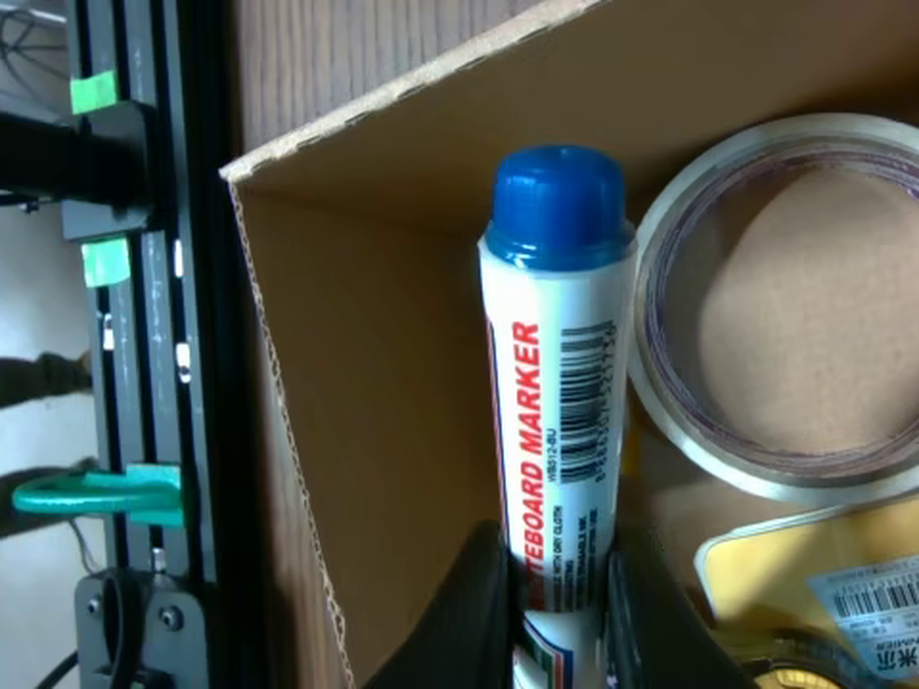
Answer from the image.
What's the range from the camera to the blue cap?
A) 4 centimeters
B) 6 centimeters
C) 3 centimeters
D) 2 centimeters
Answer: B
Does the width of the blue cap exceed 3 centimeters?
A) No
B) Yes
Answer: A
